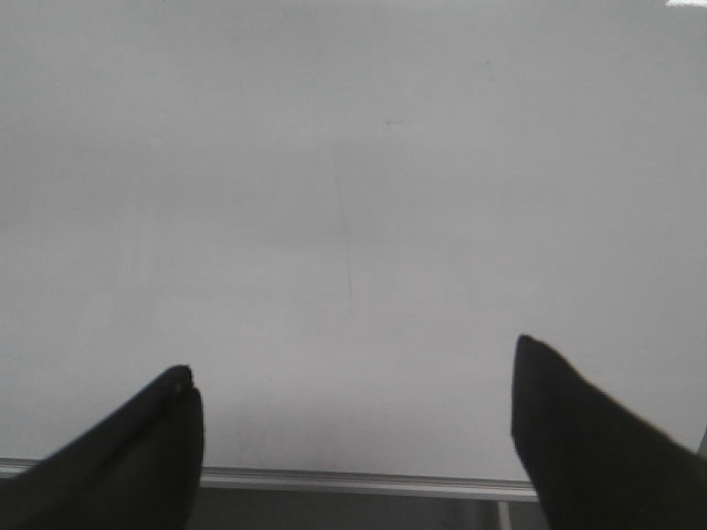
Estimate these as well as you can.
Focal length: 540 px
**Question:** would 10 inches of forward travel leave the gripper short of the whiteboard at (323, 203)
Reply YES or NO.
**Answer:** NO

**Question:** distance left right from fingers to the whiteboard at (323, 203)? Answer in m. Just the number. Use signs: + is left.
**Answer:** 0.019

